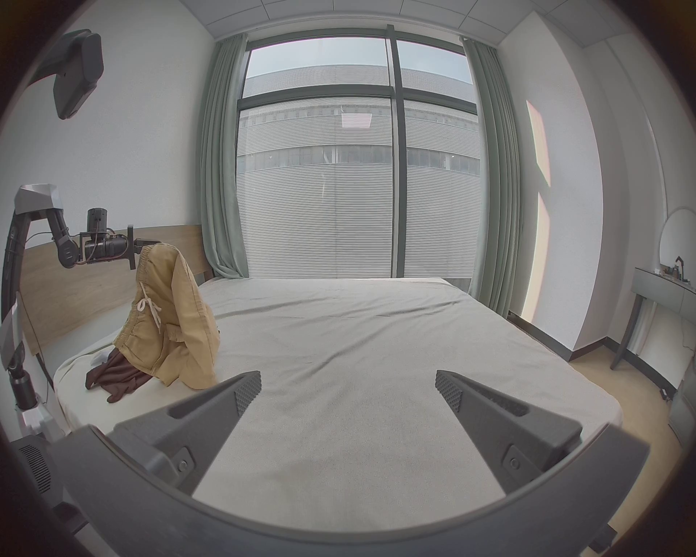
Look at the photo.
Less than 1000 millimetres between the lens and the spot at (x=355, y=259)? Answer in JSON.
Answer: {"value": false}
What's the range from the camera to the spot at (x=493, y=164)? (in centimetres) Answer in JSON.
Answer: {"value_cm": 115.8}
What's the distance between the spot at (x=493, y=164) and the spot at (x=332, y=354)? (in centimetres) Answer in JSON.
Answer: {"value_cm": 183.2}
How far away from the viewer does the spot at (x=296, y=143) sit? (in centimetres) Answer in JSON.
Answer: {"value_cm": 135.5}
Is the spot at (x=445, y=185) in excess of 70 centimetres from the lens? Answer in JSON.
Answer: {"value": true}
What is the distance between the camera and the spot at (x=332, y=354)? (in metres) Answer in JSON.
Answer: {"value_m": 0.569}
